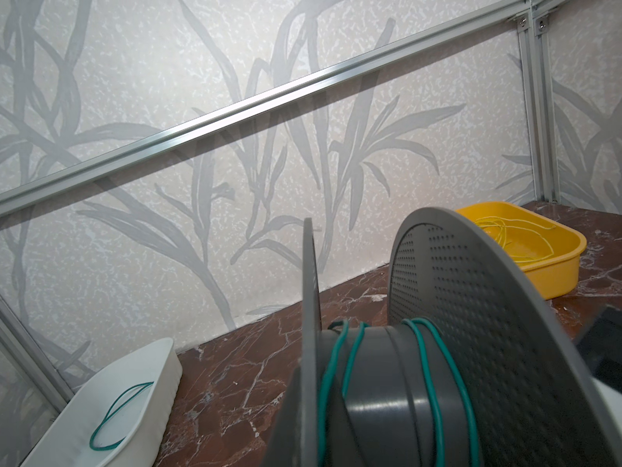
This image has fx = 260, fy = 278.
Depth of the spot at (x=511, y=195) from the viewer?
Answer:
roughly 25.1 in
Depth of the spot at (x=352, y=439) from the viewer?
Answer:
roughly 2.4 in
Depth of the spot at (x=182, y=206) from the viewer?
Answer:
roughly 21.8 in
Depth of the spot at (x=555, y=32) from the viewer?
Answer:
roughly 19.9 in
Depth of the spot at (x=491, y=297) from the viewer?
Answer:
roughly 3.6 in
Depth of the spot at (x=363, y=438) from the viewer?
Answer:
roughly 4.1 in
